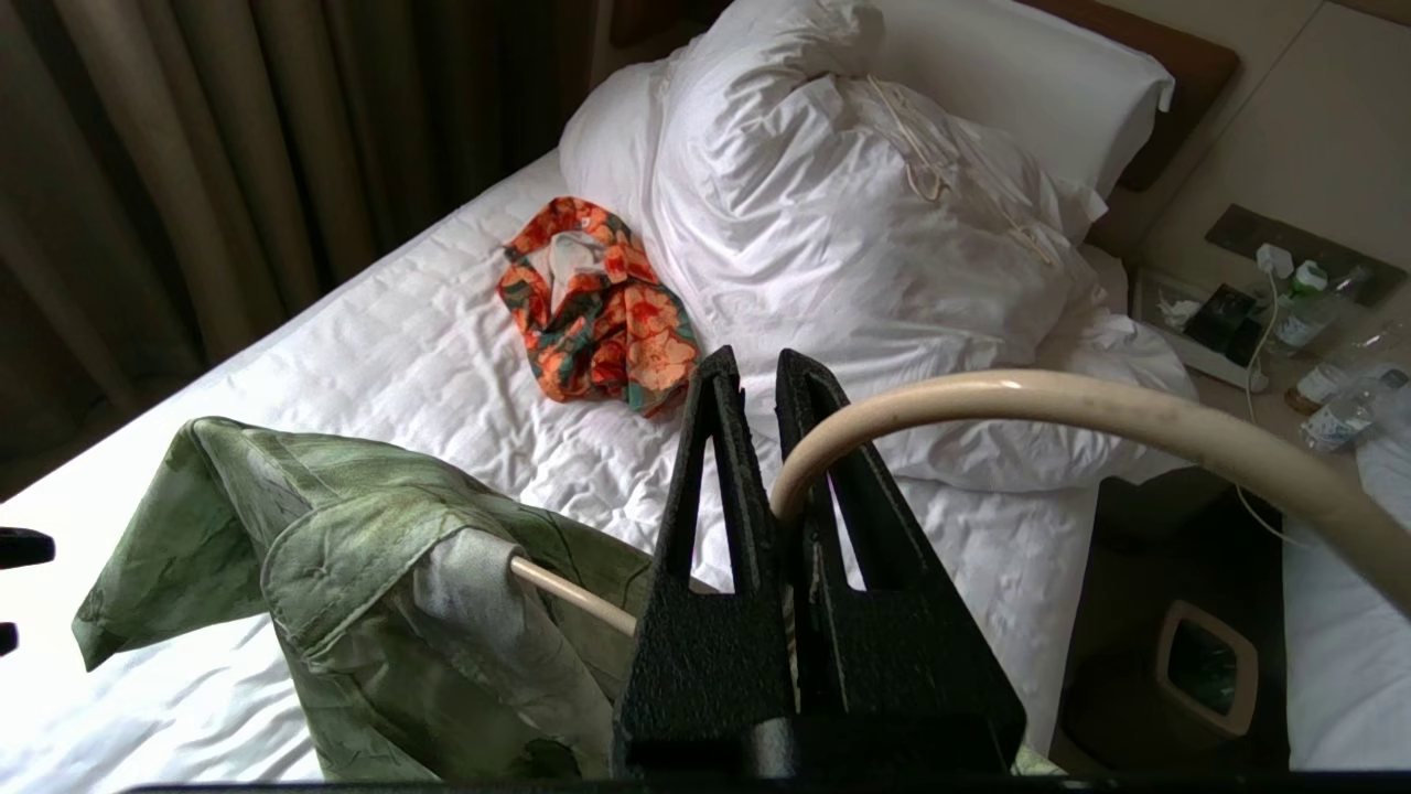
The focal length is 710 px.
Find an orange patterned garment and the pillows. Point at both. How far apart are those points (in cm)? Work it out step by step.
Orange patterned garment: pixel (596, 303), depth ≈ 102.4 cm
Pillows: pixel (1014, 82), depth ≈ 122.3 cm
Gap across the image ≈ 80.6 cm
Depth gap = 122.3 - 102.4 = 19.9 cm
Distance = √(gap across the image² + depth gap²) = √(80.6² + 19.9²) = 83.0 cm
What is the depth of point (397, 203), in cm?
188.5
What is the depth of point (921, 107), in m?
1.121
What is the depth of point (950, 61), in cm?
124.1
